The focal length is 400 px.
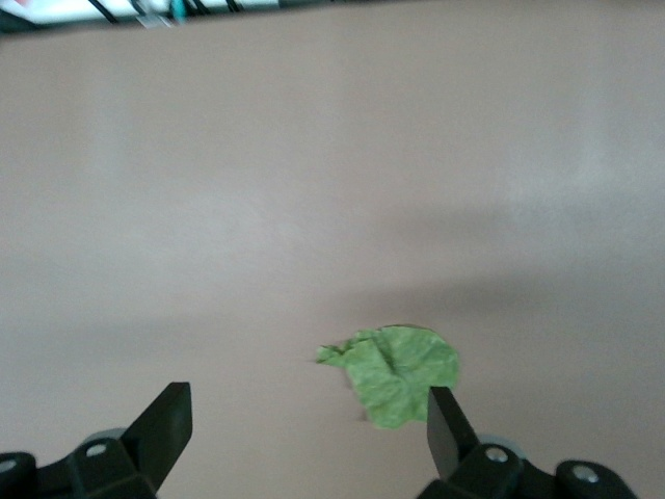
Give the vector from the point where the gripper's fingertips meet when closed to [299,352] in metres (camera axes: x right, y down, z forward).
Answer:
(-0.028, 0.042, 0.262)

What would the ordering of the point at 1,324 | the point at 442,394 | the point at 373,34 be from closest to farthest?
the point at 442,394 → the point at 373,34 → the point at 1,324

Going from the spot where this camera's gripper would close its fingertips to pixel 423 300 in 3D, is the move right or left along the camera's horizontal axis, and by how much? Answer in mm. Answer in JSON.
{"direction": "right", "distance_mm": 101}

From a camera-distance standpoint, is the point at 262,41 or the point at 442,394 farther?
the point at 262,41

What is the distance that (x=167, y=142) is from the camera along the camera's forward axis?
1.380ft

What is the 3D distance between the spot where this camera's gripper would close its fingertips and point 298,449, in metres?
0.306

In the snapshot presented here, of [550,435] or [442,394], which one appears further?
[550,435]

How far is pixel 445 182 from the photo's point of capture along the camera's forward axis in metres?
0.412

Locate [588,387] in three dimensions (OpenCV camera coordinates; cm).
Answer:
(26.4, 13.9, 41.6)

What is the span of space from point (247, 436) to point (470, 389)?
0.242 metres

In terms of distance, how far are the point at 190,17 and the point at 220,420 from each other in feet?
1.402

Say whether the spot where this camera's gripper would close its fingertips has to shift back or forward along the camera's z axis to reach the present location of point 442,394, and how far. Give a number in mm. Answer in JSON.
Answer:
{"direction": "back", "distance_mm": 24}

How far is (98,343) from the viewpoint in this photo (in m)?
0.434

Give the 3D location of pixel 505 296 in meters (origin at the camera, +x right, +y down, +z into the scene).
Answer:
(0.176, 0.044, 0.416)

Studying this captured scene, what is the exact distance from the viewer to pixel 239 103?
41.6 centimetres

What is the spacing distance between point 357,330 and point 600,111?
0.331 metres

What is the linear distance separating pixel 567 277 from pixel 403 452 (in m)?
0.252

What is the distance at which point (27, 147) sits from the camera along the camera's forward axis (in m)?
0.426

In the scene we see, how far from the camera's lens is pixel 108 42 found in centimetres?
41.8

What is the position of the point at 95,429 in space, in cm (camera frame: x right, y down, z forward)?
(-26.5, 19.3, 43.8)

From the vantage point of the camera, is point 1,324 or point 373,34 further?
point 1,324

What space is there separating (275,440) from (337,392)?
0.280 ft

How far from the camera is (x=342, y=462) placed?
1.408 feet

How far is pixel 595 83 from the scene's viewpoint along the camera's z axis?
0.402m

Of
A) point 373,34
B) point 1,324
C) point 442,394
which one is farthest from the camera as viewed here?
point 1,324

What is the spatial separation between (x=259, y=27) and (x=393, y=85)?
5.93 inches

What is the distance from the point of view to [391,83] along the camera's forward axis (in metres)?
0.409
